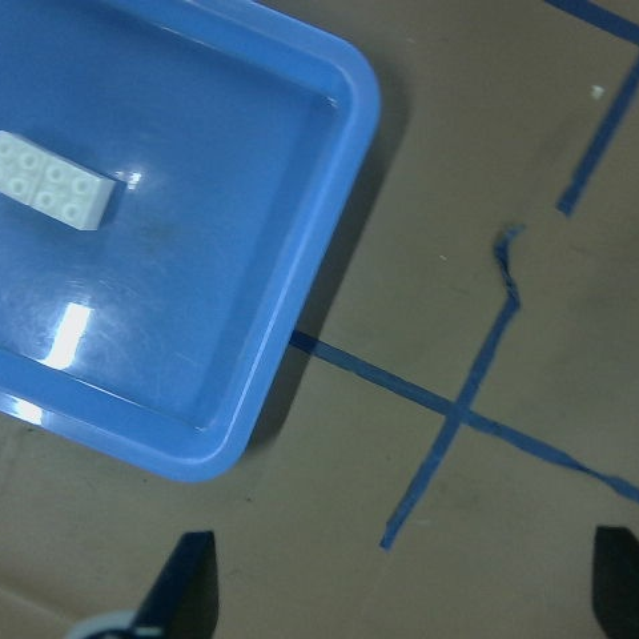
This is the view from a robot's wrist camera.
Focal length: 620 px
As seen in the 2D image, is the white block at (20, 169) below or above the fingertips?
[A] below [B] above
[B] above
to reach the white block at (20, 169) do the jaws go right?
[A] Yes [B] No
[B] No
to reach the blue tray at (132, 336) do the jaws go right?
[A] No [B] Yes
[A] No
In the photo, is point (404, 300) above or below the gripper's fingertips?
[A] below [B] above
[B] above
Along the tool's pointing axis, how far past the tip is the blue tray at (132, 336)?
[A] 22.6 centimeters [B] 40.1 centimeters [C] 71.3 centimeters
[A] 22.6 centimeters
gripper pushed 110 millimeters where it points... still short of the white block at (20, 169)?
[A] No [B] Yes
[B] Yes
